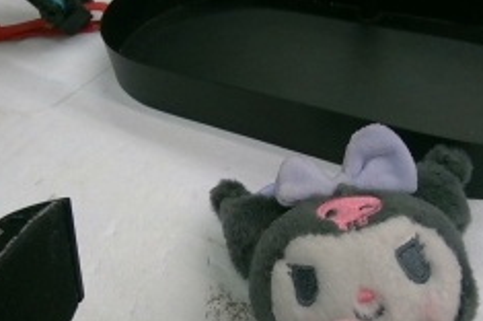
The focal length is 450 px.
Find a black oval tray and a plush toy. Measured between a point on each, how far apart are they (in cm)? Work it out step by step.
Black oval tray: at (288, 48), depth ≈ 28.5 cm
Plush toy: at (346, 252), depth ≈ 11.5 cm
Gap in the image plane ≈ 10.9 cm
Depth gap = 28.5 − 11.5 = 17.0 cm
Distance = √(gap in the image plane² + depth gap²) = √(10.9² + 17.0²) = 20.2 cm
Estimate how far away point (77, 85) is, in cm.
28.0
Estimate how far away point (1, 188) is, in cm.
22.1
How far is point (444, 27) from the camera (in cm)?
28.2
